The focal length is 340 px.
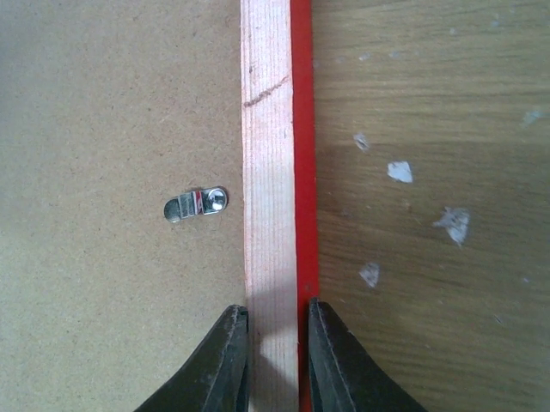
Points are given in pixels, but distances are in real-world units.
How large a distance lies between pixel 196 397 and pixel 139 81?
0.108 m

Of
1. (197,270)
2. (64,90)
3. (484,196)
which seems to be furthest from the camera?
(64,90)

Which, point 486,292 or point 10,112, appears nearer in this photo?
point 486,292

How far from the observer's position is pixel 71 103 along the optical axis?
134 millimetres

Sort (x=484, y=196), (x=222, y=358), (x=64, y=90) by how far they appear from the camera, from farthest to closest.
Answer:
(x=64, y=90) → (x=484, y=196) → (x=222, y=358)

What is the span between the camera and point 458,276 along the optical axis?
3.50 inches

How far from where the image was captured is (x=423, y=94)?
0.095m

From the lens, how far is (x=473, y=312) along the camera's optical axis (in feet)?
0.286

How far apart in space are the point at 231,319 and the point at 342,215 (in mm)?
44

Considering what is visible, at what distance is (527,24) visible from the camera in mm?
86

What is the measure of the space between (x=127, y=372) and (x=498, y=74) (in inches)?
5.90

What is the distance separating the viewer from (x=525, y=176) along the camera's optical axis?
0.277 feet

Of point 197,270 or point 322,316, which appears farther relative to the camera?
point 197,270

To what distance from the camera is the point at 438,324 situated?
0.090m

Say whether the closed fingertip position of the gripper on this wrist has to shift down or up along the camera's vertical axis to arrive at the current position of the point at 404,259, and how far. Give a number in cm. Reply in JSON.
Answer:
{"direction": "up", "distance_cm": 1.8}

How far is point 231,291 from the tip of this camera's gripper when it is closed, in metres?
0.018

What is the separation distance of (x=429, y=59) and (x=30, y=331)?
0.580 feet

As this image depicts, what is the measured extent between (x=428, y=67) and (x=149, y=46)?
9.4cm

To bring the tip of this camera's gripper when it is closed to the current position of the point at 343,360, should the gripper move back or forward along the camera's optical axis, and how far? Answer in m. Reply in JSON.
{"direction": "back", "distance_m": 0.031}

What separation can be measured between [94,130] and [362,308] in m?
0.116

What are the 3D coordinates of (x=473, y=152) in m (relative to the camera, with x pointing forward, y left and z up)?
(0.089, -0.053, 0.015)

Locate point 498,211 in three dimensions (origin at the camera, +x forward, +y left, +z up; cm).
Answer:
(8.6, -5.7, -0.1)

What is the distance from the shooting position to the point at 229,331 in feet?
0.256

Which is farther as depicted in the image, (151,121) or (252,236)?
(151,121)

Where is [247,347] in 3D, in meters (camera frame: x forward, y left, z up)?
(0.087, 0.007, -0.036)

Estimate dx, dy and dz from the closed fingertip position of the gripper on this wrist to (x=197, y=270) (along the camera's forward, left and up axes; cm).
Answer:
(1.3, 2.6, 1.2)

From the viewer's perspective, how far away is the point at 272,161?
3.50 inches
